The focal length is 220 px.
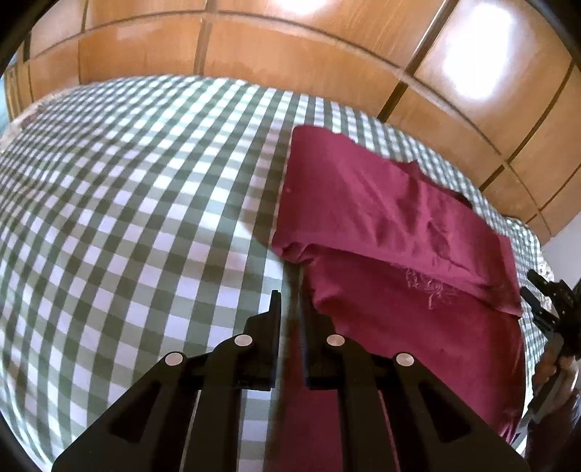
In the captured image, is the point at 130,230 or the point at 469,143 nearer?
the point at 130,230

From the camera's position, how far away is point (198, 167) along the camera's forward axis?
18.7 centimetres

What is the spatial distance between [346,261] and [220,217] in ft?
0.334

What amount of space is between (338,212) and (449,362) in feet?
0.545

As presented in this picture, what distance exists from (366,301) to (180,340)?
12.9 centimetres

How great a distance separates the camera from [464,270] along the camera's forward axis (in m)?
0.187

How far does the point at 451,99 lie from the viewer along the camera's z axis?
0.965 feet

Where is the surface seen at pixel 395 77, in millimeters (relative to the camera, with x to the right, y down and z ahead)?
(197, -312, 296)

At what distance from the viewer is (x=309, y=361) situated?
2.81 inches

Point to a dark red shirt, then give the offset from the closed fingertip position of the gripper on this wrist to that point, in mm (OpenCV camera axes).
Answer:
[399, 236], offset (94, -43, 46)

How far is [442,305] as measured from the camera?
0.173 metres

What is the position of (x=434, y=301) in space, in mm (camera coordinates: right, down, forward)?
(133, 52, 172)

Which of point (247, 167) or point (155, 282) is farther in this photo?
point (247, 167)

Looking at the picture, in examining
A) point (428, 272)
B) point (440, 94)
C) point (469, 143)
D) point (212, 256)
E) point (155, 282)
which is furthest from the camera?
point (469, 143)

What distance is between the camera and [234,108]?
9.91 inches

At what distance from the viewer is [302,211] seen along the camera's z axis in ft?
0.520

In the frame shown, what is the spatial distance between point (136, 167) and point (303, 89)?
1.090 feet

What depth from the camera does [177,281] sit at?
0.440ft
